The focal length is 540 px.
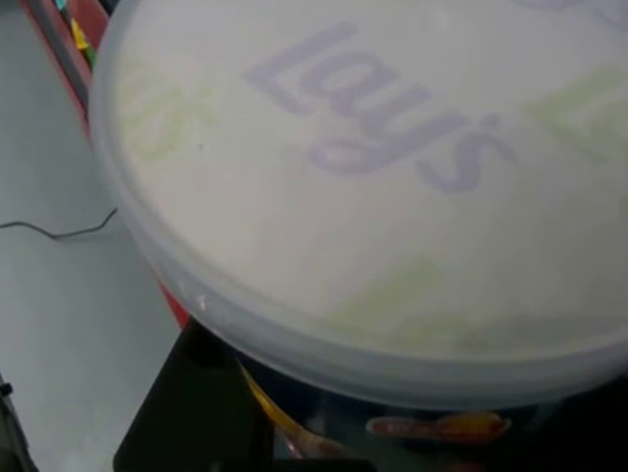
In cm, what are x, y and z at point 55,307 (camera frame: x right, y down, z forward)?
(-63.2, 17.6, 133.7)

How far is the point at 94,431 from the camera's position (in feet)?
3.857

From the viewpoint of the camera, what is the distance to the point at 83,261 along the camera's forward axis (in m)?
1.400

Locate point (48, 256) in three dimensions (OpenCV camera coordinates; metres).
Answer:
(-0.687, 0.054, 1.416)

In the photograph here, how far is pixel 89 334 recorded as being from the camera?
129.4cm

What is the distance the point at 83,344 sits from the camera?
1281 mm

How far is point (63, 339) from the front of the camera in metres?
1.294

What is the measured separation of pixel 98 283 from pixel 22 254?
0.243 meters

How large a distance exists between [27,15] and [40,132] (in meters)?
0.599

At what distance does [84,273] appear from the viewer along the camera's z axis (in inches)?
54.42

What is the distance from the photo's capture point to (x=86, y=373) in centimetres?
124.4

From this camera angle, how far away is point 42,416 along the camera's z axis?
1.202m

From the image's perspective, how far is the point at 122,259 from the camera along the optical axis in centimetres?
139.1

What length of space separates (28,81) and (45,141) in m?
0.286

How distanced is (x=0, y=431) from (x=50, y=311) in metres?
1.000

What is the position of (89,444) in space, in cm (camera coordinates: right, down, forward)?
(-47.4, 44.2, 116.2)

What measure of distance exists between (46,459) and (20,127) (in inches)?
39.00
